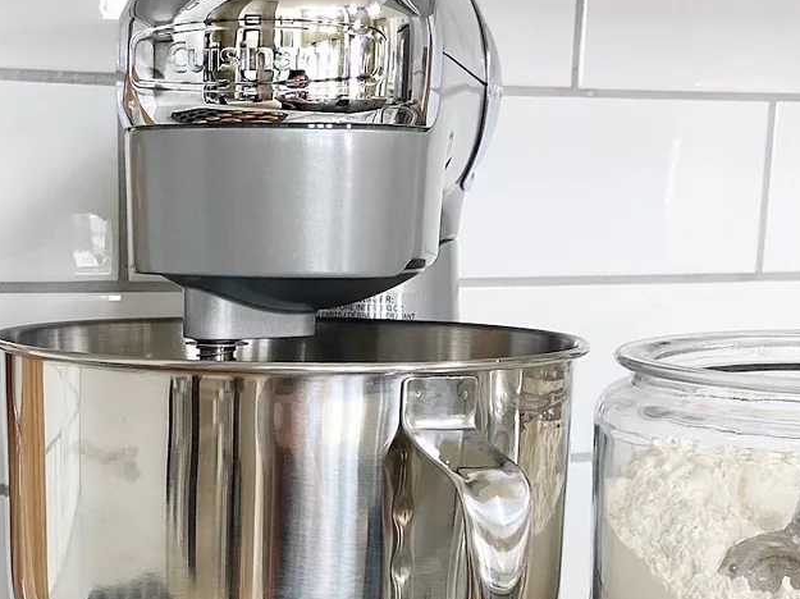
Depth of the stainless steel mixing bowl from the viewer, in cm? Just the number.
73.5

From where this photo was taken, how far away is the silver stand mixer at (x=297, y=447), in cm? Just the number.
72.5

